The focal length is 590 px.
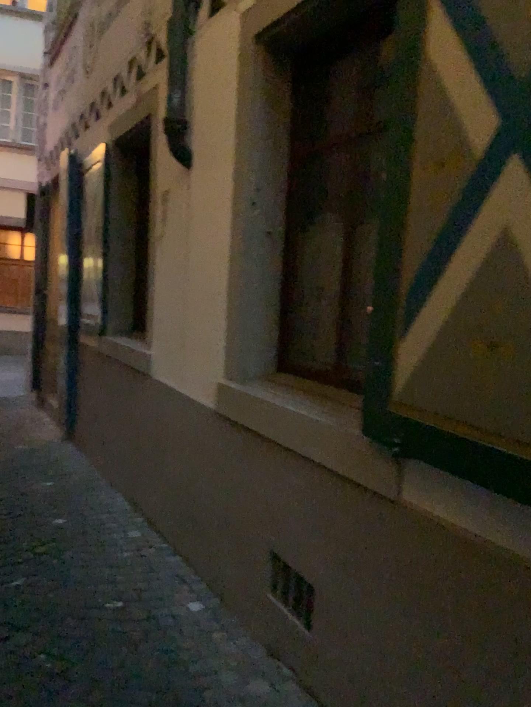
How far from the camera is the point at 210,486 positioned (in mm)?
2895

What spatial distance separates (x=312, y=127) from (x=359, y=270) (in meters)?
0.99

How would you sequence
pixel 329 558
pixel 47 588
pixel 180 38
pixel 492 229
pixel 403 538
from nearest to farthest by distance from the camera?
pixel 492 229 < pixel 403 538 < pixel 329 558 < pixel 47 588 < pixel 180 38

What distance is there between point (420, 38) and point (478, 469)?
1.13 metres

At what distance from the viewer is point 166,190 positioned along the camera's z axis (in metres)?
3.61

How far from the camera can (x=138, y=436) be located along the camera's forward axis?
3.86 m

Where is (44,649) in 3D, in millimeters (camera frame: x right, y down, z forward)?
(-853, 1176, 2277)

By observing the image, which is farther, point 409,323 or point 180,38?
point 180,38

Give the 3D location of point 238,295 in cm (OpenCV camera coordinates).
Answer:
(-12, -23, 264)

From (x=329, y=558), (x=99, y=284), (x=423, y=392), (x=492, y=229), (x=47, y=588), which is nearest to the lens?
(x=492, y=229)

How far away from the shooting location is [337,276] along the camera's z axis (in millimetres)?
2520

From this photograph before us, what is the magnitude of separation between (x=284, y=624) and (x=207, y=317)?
1464 mm

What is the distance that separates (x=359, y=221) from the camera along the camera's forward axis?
8.07 ft

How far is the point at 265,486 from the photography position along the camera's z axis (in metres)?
2.40

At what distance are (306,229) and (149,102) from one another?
1.80m

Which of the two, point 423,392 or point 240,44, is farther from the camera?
point 240,44

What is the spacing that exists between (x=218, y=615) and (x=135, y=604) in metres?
0.38

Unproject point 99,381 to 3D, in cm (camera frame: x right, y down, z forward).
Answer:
(-127, 27, 455)

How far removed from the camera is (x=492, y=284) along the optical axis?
4.40 ft

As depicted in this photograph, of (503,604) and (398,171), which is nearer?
(503,604)

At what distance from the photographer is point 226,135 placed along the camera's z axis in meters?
2.80

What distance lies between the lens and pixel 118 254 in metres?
4.63

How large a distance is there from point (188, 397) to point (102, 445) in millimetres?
1703
